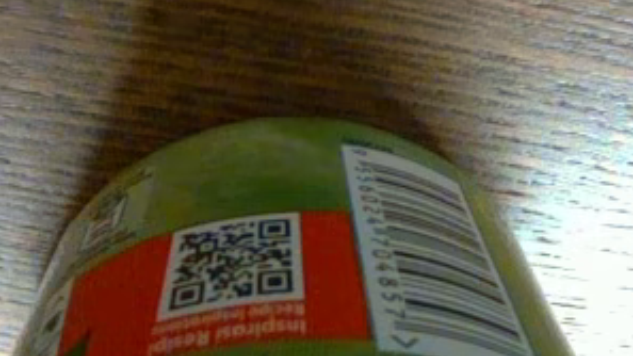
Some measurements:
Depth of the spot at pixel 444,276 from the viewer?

Roughly 7 cm

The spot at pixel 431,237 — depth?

Roughly 7 cm

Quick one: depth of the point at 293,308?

Roughly 6 cm

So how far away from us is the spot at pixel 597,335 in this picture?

Roughly 11 cm

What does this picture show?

A green and red package with printed codes on it lies on a brown wood-grain surface, with a bright glare on the right.

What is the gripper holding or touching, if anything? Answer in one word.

Nothing

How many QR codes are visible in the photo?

There is one QR code.

